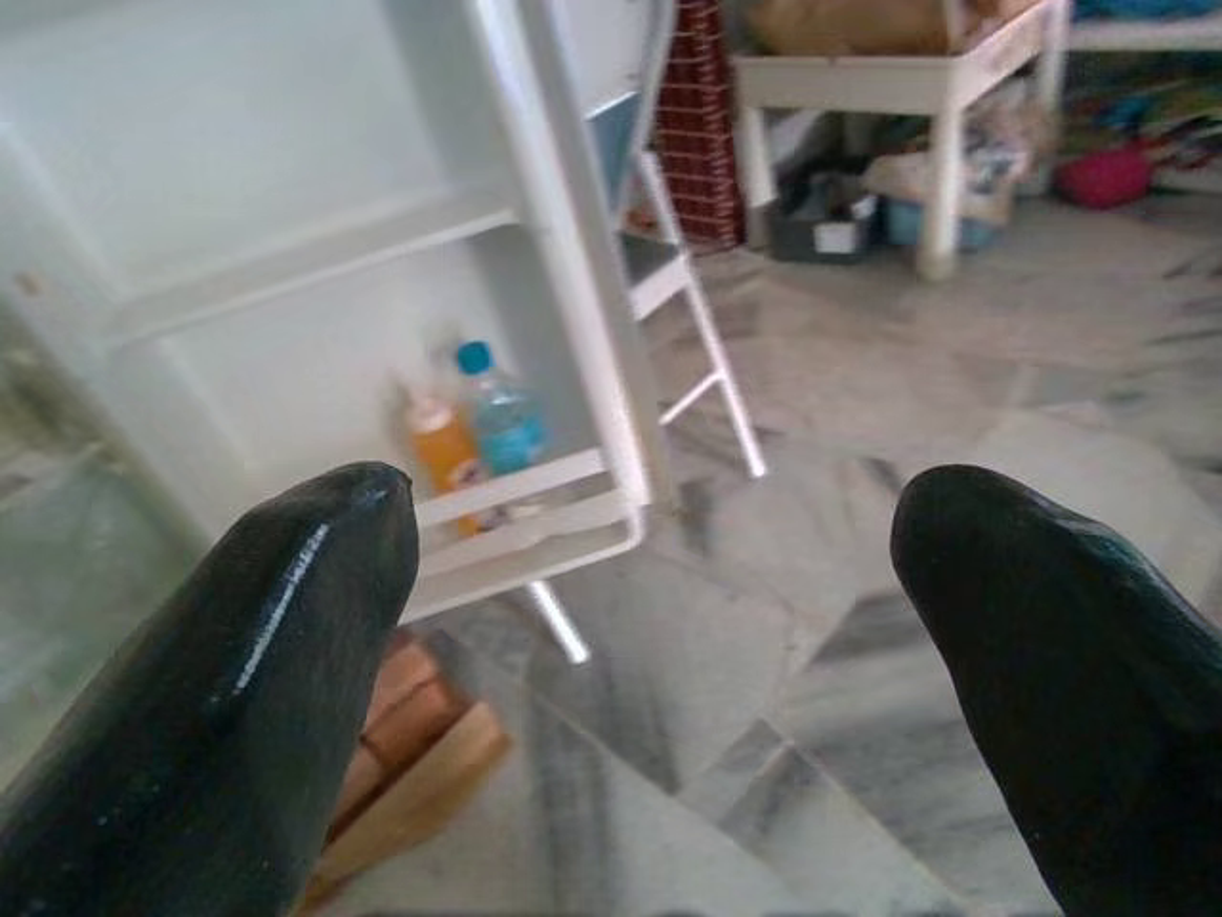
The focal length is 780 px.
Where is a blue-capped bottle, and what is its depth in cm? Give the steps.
Position in the image: (503, 409)
Opposite edges: (479, 340), (522, 469)
Apparent size = sqrt((522 - 479)^2 + (469 - 340)^2) = 136 px
Physical size: about 11.4 cm
Distance from the camera = focal length * physical size / apparent size = 780 * 11.4 / 136 = 65.4 cm
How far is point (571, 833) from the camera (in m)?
0.834
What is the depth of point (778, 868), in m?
0.767
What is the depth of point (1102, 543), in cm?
7.2
